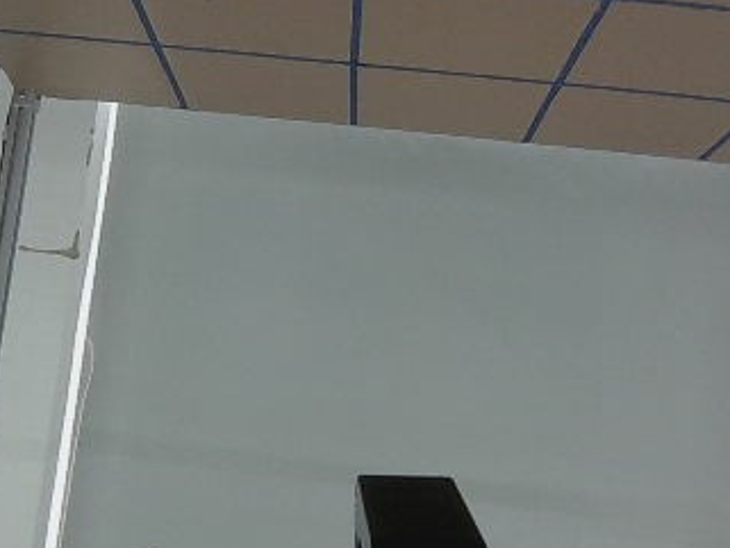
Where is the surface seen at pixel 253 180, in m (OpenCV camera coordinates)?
(-0.278, -0.232, 2.630)

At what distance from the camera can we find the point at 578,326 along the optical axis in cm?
258.5

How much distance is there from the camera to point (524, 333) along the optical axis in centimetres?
258.1

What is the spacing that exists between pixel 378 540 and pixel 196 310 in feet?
7.611

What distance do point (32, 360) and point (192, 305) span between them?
413mm

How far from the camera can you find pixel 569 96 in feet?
4.277

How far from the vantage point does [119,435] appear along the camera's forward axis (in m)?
2.527

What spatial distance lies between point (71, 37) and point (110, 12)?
4.40 inches

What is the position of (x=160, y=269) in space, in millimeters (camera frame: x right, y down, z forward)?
(-506, -12, 2591)

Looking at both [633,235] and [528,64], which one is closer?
[528,64]

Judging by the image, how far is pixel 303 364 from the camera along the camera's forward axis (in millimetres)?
2559

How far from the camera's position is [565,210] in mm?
2632

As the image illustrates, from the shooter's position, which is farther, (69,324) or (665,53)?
(69,324)

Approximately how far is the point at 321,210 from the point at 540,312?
58.5 cm

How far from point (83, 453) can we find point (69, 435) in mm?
55

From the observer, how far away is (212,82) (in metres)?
1.367

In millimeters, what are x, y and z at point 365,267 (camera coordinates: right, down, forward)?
(-1, -16, 2600)

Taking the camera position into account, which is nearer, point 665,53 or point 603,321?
point 665,53

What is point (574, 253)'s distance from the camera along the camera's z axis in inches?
102.93

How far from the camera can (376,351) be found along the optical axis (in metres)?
2.568

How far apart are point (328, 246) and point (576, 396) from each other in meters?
0.694
